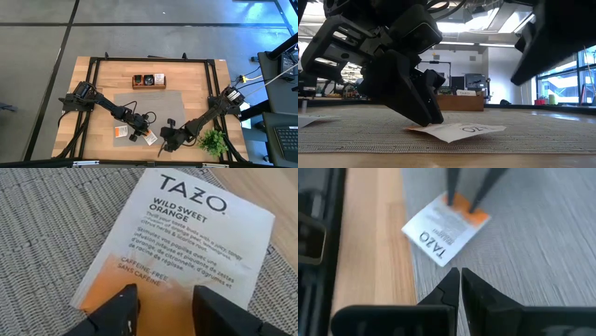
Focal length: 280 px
Any idea how far the spot at x=70, y=171 is from the tea sachet at x=186, y=240? A rough figure will do. about 6 cm
Depth to the spot at x=156, y=175, please. A rough figure will do. about 12 cm
Which has the larger distance to the camera, the spot at x=214, y=289 or the spot at x=70, y=171? the spot at x=70, y=171
Which sits closer to the camera, the spot at x=216, y=320 or the spot at x=277, y=265, in this frame? the spot at x=216, y=320
Give me the depth of the tea sachet at x=186, y=240. A rough figure will do. about 11 cm
